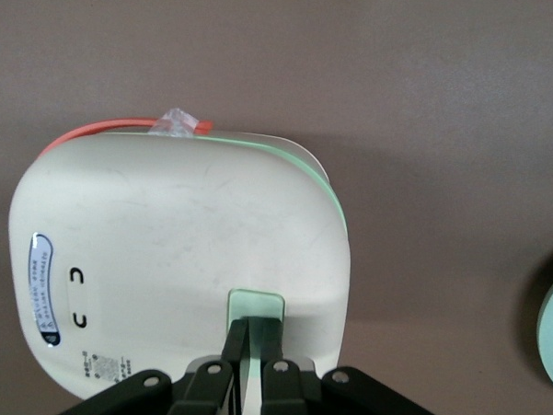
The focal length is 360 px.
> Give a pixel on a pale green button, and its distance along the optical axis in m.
(x=256, y=304), 0.160 m
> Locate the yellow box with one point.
Not visible
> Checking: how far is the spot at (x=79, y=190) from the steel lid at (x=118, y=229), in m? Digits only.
Steel lid not found
